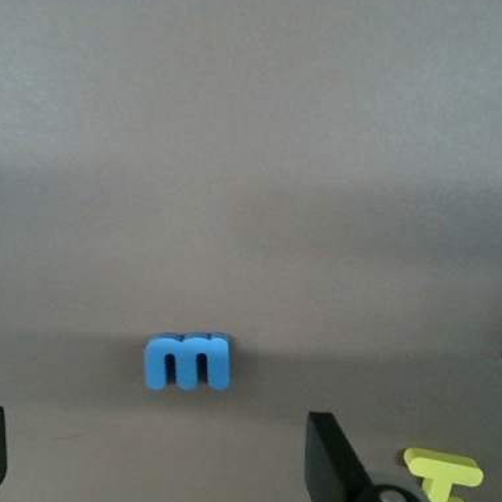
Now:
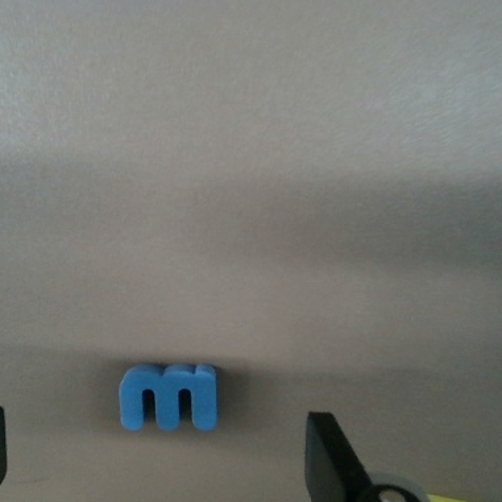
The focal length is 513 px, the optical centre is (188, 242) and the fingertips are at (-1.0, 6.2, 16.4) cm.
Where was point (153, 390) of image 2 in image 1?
[174, 354]
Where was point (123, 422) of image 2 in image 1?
[148, 383]
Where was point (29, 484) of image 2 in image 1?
[65, 440]
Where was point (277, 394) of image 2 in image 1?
[284, 360]
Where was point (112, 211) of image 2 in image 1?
[137, 200]
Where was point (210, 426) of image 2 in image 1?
[224, 385]
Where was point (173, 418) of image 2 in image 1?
[191, 379]
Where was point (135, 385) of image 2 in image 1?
[158, 350]
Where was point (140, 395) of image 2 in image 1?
[163, 359]
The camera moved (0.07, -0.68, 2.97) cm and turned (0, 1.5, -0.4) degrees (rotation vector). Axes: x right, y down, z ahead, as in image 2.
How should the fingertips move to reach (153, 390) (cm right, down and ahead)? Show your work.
Same point in image 1: (174, 354)
Lens distortion: small
Without the rotation = (174, 354) rotated by (0, -1.5, 0.4) degrees = (160, 354)
Parallax in y = 354 - 390 = -36 px
Pixels from centre = 354 - 242 = 112 px
Depth = (focal length · move down - pixels from centre · move ahead) / parallax = (513 · (-0.68) - 112 · 2.97) / (-36) = (-348.84 - 332.64) / (-36) = -681.48 / (-36) = 18.9 cm
Right of the camera = (x - centre x) · depth / focal length = (153 - 188) · 18.9 / 513 = -1.3 cm
Down from the camera = (y - centre y) · depth / focal length = (390 - 242) · 18.9 / 513 = 5.5 cm
Offset = (right, down, depth) - fingertips = (-1.3, 5.5, 18.9) - (-1.0, 6.2, 16.4) = (-0.3, -0.7, 2.5) cm
Would the fingertips close on that exact spot? no
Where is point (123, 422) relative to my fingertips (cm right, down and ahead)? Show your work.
Same point in image 1: (148, 383)
Lens distortion: small
Without the rotation = (148, 383) rotated by (0, -1.5, 0.4) degrees = (133, 383)
Parallax in y = 383 - 422 = -39 px
Pixels from centre = 383 - 242 = 141 px
Depth = (focal length · move down - pixels from centre · move ahead) / parallax = (513 · (-0.68) - 141 · 2.97) / (-39) = (-348.84 - 418.77) / (-39) = -767.61 / (-39) = 19.7 cm
Right of the camera = (x - centre x) · depth / focal length = (123 - 188) · 19.7 / 513 = -2.5 cm
Down from the camera = (y - centre y) · depth / focal length = (422 - 242) · 19.7 / 513 = 6.9 cm
Offset = (right, down, depth) - fingertips = (-2.5, 6.9, 19.7) - (-1.0, 6.2, 16.4) = (-1.5, 0.7, 3.3) cm
Would the fingertips close on that exact spot? no
